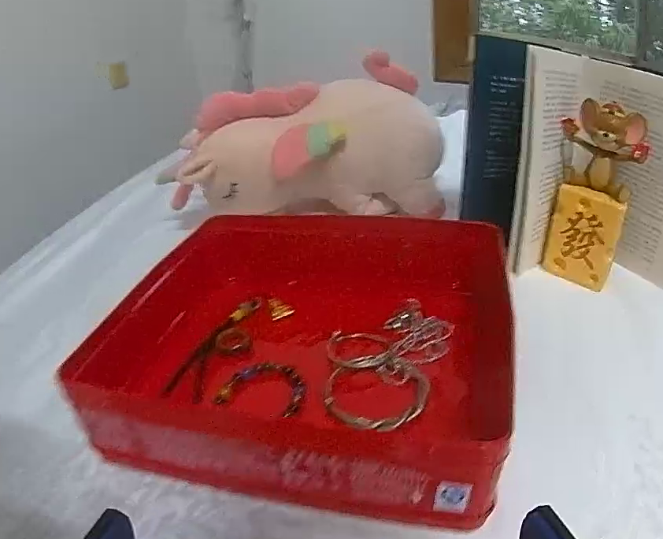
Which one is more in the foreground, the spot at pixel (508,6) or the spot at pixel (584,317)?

the spot at pixel (584,317)

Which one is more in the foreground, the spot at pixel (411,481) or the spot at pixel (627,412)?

the spot at pixel (411,481)

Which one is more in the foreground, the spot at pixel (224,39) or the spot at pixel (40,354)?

the spot at pixel (40,354)

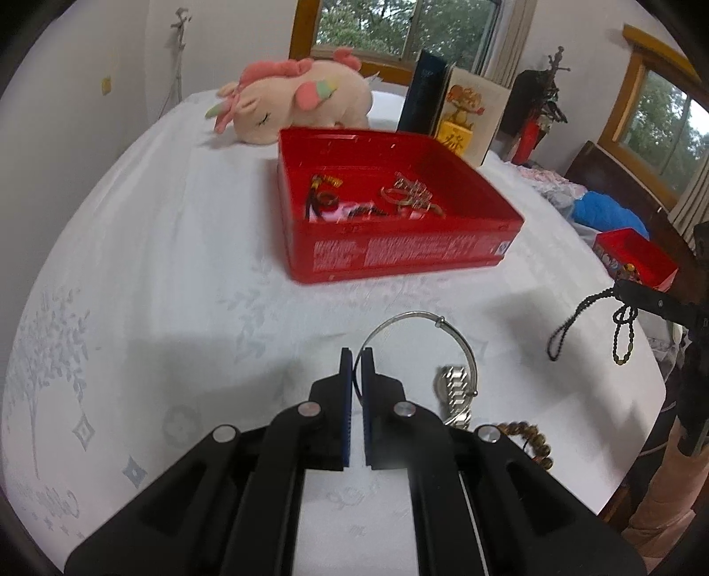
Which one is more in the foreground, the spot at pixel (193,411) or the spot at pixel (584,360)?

the spot at pixel (193,411)

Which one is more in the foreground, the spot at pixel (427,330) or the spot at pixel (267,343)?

the spot at pixel (267,343)

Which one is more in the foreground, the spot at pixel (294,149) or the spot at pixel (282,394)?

the spot at pixel (282,394)

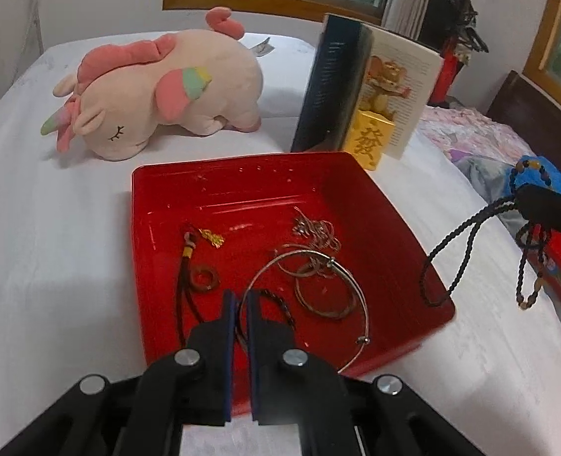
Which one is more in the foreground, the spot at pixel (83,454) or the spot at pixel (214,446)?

the spot at pixel (83,454)

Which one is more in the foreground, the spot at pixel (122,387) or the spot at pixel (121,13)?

the spot at pixel (122,387)

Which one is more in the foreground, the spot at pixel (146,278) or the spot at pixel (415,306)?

the spot at pixel (146,278)

